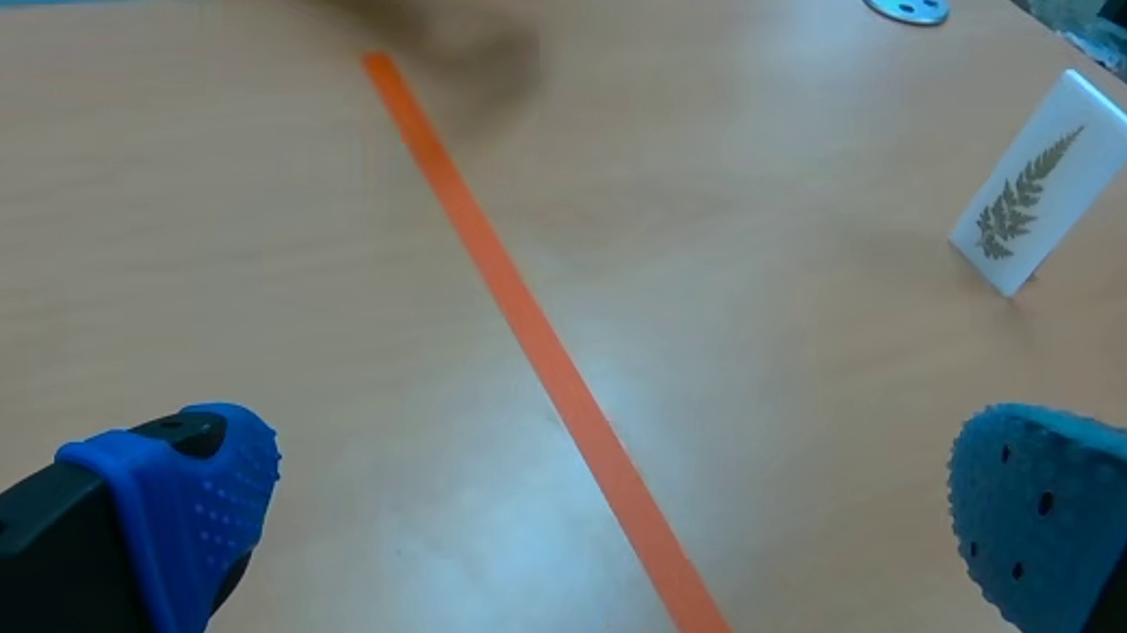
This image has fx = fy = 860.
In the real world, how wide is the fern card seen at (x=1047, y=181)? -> Approximately 5.4cm
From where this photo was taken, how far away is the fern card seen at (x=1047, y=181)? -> Approximately 45.8cm
